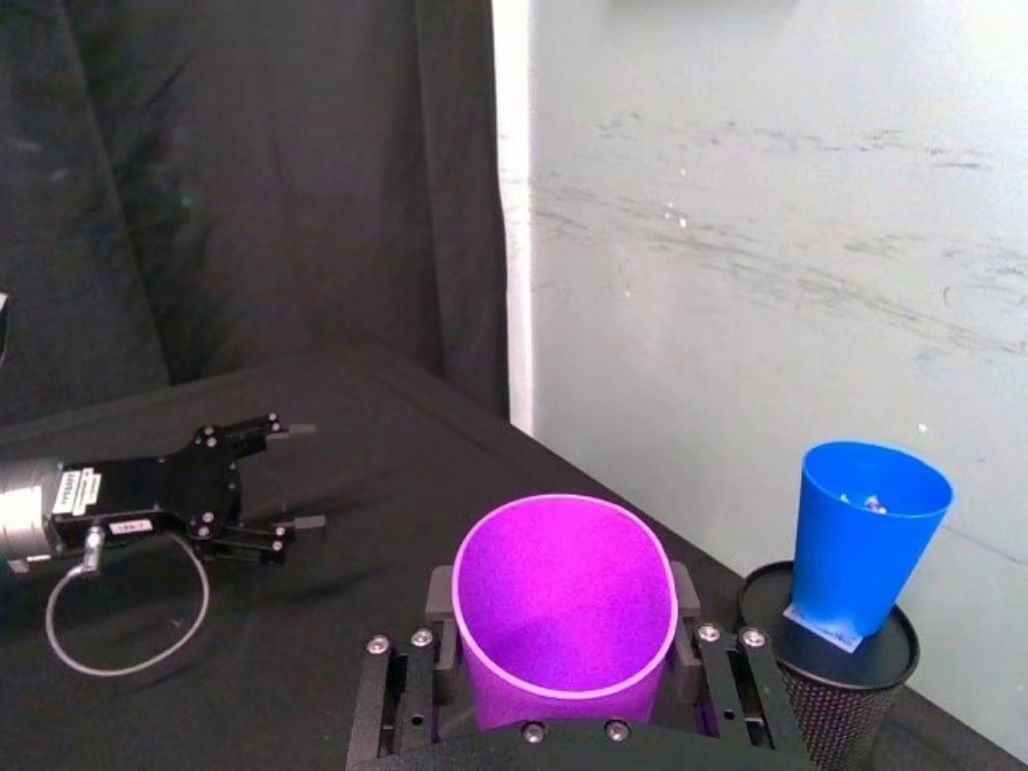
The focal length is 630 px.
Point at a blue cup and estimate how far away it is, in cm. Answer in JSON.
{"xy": [847, 562], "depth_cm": 28.9}
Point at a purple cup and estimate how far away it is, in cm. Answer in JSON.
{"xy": [566, 603], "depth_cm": 17.1}
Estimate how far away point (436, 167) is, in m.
0.89
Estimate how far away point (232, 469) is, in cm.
40.7
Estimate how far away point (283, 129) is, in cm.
77.1
